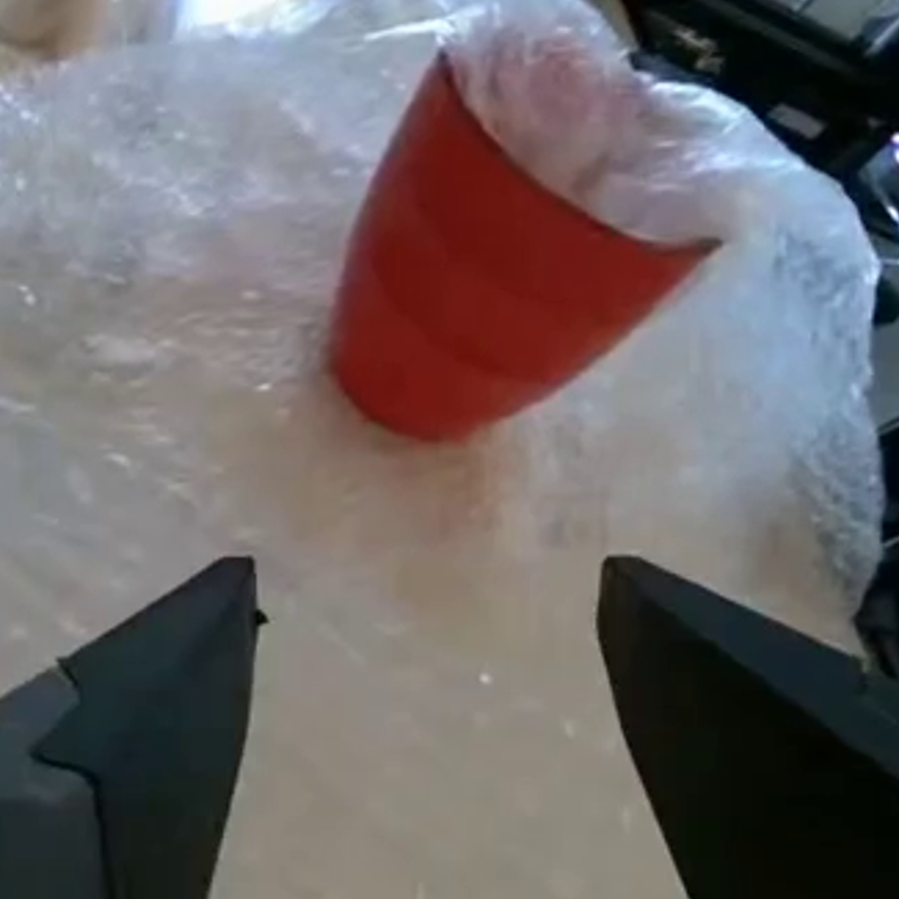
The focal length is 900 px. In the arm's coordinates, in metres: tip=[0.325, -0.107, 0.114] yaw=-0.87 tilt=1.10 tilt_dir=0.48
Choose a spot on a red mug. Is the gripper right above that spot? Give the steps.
Red mug: at (489, 268)
Where the gripper would land: (166, 854)
Gap right in the image ~ 0.044 m
Gap up in the image ~ 0.117 m
Image right, in the arm's axes = (cos(yaw), sin(yaw)) = (cos(-0.87), sin(-0.87)) = (0.645, -0.764)
Image up, in the arm's axes = (-sin(yaw), cos(yaw)) = (0.764, 0.645)
Move = gap right * image right + gap up * image up = 0.044 * (0.645, -0.764) + 0.117 * (0.764, 0.645) = (0.118, 0.042) m
Target = tip + move = (0.325, -0.107) + (0.118, 0.042) = (0.443, -0.065) m
Distance to move = sqrt(0.118**2 + 0.042**2) = 0.125 m
Lined up (within 0.02 m)? 0.125 >= 0.02, so no
